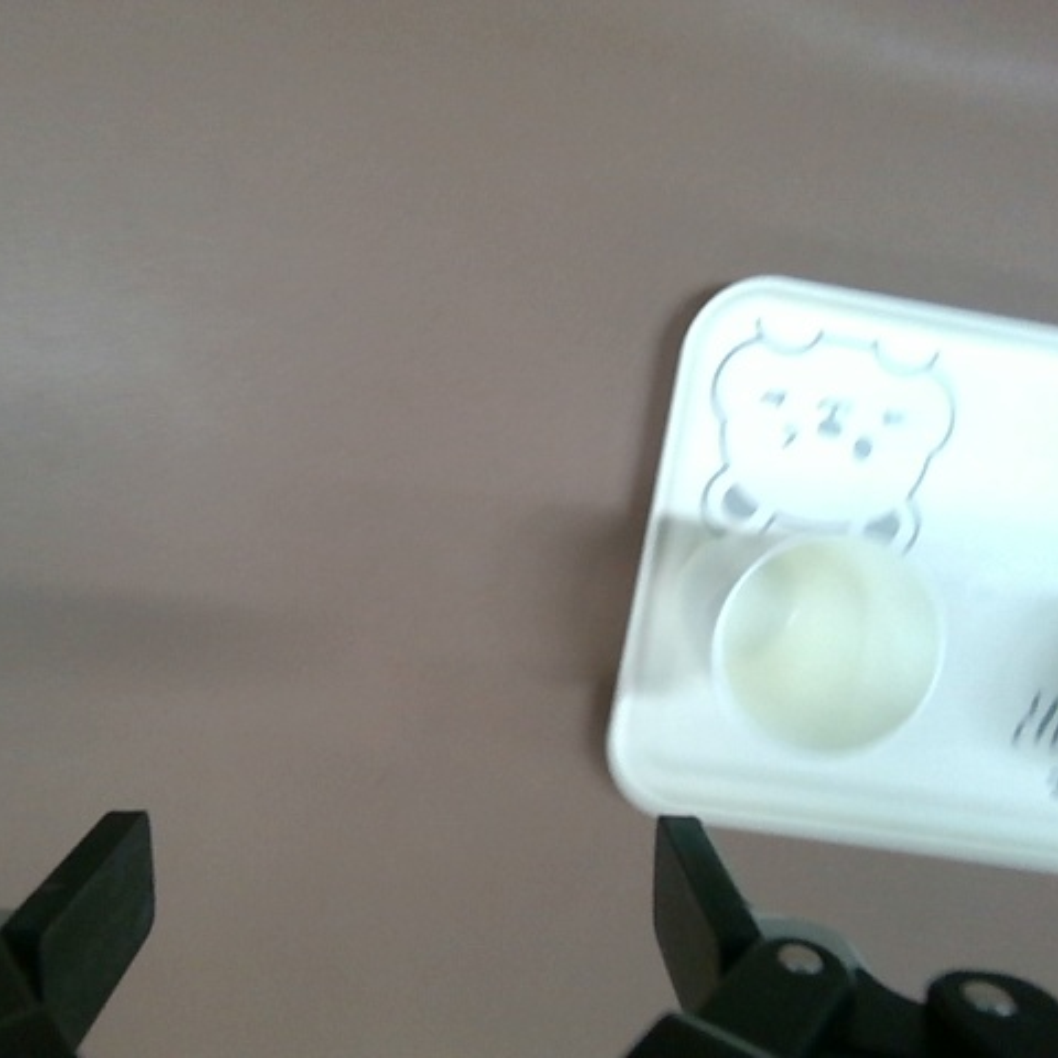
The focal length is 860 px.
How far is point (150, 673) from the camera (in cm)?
35.2
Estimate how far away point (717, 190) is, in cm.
33.9
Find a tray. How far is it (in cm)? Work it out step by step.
Location: (1043, 552)
Endpoints: (875, 846), (952, 311)
Span in pixels = sqrt((952 - 875)**2 + (846 - 311)**2) = 541 px
Physical span ~ 22.8 cm
Depth = focal length * physical span / span in pixels = 860 * 22.8 / 541 = 36.2 cm
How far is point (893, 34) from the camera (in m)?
0.334
